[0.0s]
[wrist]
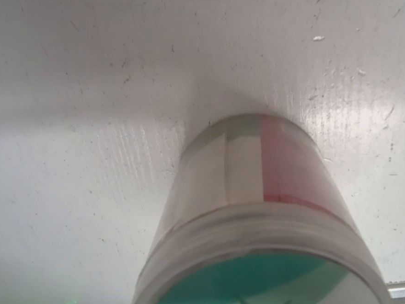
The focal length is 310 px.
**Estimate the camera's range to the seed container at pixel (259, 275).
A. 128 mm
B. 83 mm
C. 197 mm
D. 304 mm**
B

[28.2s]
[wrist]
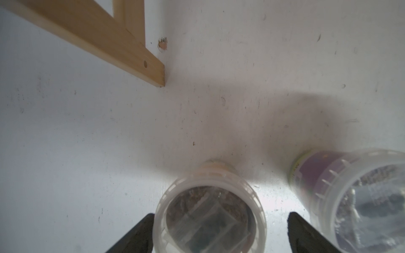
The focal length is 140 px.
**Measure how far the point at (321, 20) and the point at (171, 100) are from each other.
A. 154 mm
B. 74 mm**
A

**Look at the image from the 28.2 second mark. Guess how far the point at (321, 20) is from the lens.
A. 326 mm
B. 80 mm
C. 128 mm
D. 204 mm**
C

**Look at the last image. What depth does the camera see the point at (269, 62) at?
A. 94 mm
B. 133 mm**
B

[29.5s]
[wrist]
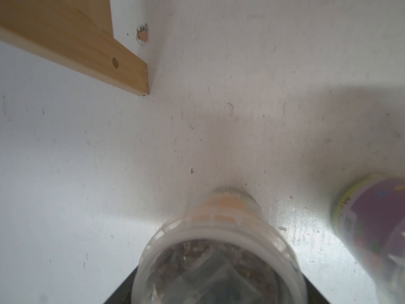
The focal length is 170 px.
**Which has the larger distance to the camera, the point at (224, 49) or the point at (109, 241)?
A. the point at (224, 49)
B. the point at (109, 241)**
B

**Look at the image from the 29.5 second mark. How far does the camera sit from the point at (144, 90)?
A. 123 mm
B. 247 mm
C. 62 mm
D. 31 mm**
A

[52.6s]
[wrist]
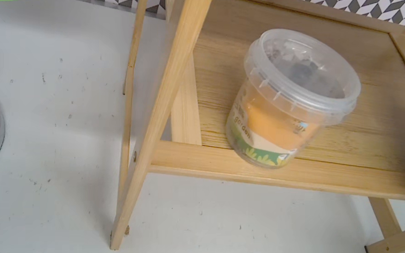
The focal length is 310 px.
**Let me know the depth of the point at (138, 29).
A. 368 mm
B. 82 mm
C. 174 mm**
A

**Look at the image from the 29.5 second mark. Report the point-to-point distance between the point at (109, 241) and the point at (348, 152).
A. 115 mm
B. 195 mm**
B

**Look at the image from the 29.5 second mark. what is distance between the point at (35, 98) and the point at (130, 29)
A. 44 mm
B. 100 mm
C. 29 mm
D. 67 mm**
B

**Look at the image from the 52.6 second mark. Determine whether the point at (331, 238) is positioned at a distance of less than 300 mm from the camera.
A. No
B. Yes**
A

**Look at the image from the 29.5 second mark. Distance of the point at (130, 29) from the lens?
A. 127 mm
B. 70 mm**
A

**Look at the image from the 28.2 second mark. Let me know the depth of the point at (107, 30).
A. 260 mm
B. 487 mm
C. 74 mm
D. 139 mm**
C

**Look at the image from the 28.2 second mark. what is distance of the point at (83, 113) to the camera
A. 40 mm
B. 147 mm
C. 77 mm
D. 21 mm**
B

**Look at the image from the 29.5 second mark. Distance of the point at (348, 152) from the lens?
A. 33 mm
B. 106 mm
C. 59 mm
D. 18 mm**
B

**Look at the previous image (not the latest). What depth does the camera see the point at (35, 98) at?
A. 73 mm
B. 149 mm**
B

